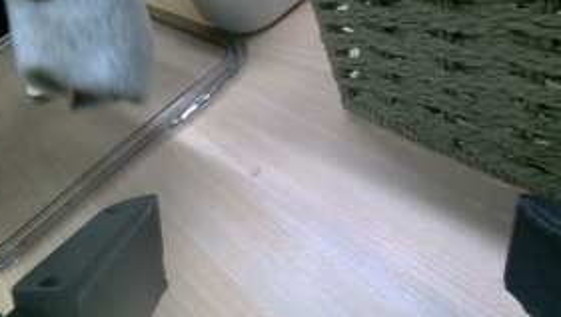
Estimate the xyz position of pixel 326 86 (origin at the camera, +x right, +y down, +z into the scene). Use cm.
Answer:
(2.4, -3.7, 22.9)

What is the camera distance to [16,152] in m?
0.296

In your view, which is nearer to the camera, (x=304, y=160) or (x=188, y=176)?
(x=304, y=160)

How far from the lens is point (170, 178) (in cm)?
22.4

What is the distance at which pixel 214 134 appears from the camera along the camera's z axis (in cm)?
23.6

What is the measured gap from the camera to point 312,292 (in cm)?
15.4

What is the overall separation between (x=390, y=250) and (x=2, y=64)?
41.1 centimetres

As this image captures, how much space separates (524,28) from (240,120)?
15.0cm

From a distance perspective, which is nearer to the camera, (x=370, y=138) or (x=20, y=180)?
(x=370, y=138)

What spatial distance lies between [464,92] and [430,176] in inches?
1.51

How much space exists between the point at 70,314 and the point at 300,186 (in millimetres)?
134

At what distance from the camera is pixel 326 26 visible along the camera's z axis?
0.581 feet

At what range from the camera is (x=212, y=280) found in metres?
0.173

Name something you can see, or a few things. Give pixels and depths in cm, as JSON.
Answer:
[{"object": "grey sock", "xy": [80, 30], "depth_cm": 16.3}, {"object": "woven basket", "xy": [554, 70], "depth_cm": 11.4}, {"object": "metal tray", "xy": [4, 170], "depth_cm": 28.5}]

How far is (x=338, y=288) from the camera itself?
0.151 meters

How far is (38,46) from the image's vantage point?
0.168 meters

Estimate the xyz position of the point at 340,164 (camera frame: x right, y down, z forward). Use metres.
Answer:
(0.026, 0.003, 0.190)

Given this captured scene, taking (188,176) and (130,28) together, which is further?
(188,176)
